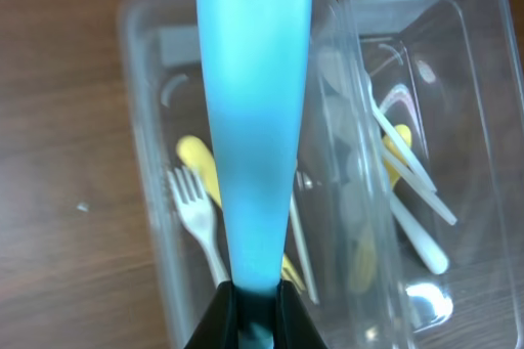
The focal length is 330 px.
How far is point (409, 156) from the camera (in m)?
0.313
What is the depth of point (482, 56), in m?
0.363
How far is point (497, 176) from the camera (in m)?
0.360
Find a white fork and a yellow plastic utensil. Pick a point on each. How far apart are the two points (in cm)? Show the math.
White fork: at (195, 211), depth ≈ 28.1 cm
Yellow plastic utensil: at (193, 153), depth ≈ 28.1 cm
Gap across the image ≈ 4.9 cm
Depth gap = 28.1 − 28.1 = 0.0 cm
Straight-line distance = √(gap across the image² + depth gap²) = √(4.9² + 0.0²) = 4.9 cm
